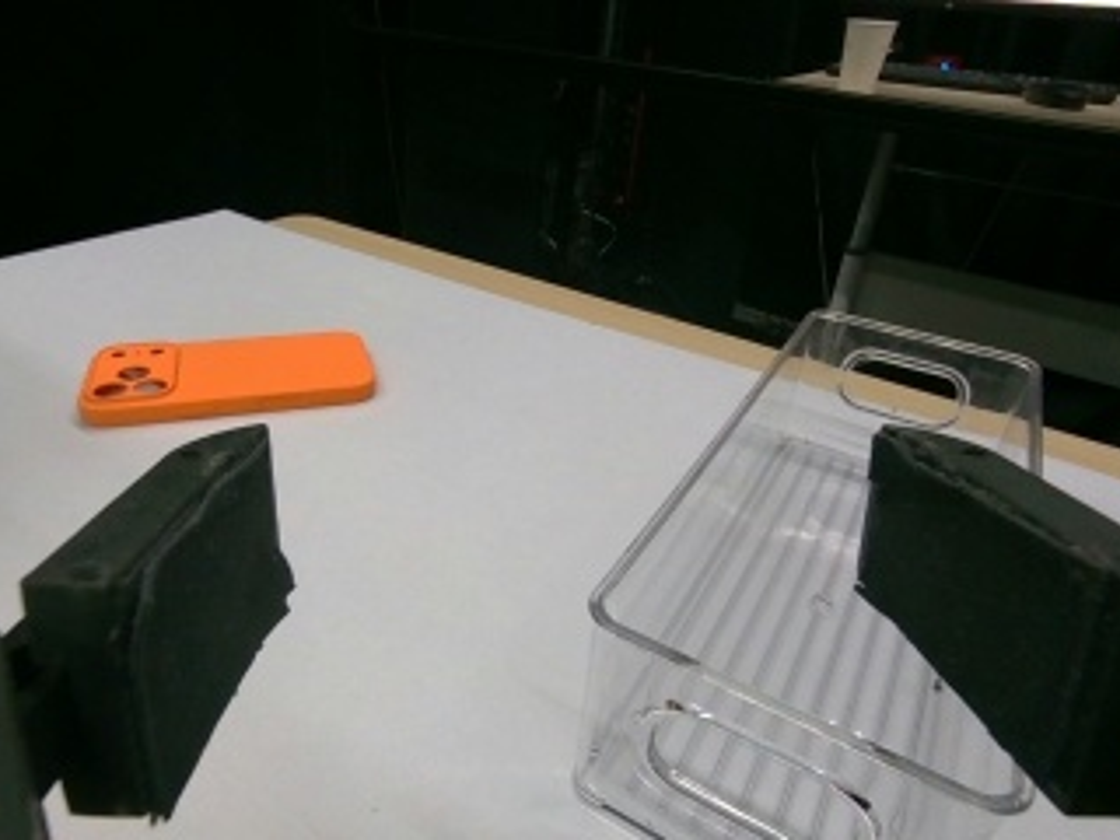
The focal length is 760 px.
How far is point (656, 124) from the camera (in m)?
2.001
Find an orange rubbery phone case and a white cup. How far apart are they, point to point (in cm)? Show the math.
Orange rubbery phone case: pixel (155, 379), depth ≈ 40.3 cm
White cup: pixel (876, 36), depth ≈ 117.0 cm
Offset in the image plane ≈ 95.1 cm
Depth offset = 117.0 - 40.3 = 76.7 cm
Straight-line distance = √(offset in the image plane² + depth offset²) = √(95.1² + 76.7²) = 122.2 cm
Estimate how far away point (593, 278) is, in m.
2.158
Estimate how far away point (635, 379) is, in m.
0.463
